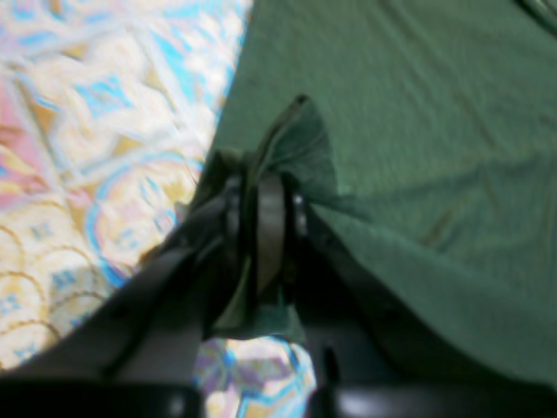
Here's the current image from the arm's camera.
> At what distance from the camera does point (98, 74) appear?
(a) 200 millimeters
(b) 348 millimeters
a
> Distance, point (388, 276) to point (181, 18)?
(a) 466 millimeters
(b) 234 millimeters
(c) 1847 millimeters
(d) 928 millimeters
b
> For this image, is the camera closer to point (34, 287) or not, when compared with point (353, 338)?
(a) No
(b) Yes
a
